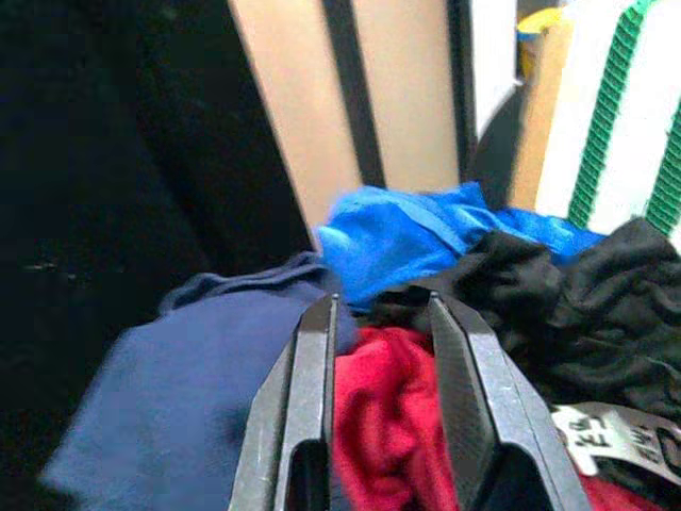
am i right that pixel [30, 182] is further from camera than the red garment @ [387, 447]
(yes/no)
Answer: yes
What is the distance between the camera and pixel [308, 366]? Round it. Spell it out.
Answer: eight centimetres
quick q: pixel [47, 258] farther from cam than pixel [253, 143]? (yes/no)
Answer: no
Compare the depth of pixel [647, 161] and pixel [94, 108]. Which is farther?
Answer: pixel [94, 108]
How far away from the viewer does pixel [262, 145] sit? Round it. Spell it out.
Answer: forty-three centimetres
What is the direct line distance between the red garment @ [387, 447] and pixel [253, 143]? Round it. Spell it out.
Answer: thirty-five centimetres
